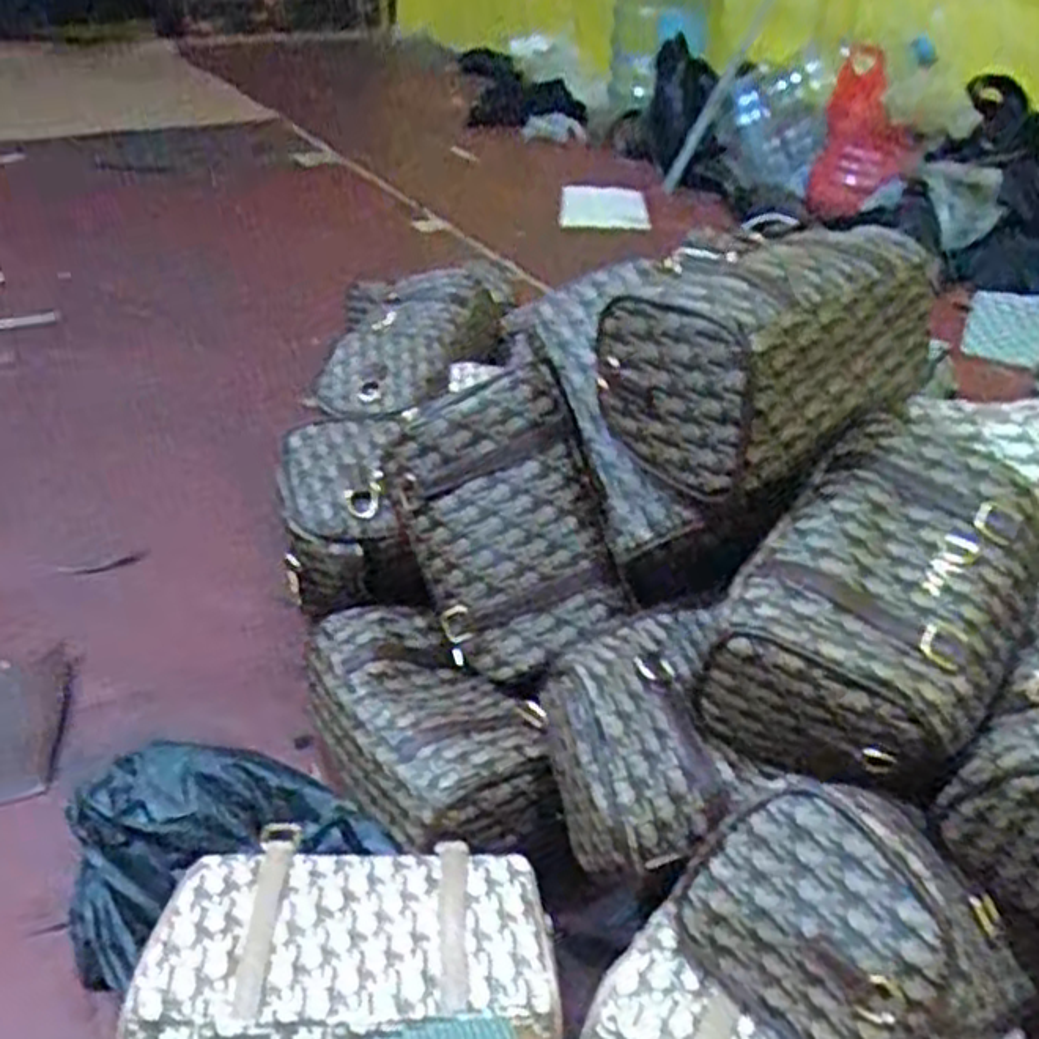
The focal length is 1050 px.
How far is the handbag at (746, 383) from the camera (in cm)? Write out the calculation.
Edge pixels: (596, 366), (925, 366)
True span ~ 21.6 cm
Apparent span = 925 - 596 = 329 px
Distance = focal length * true span / apparent span = 1050 * 21.6 / 329 = 68.9 cm
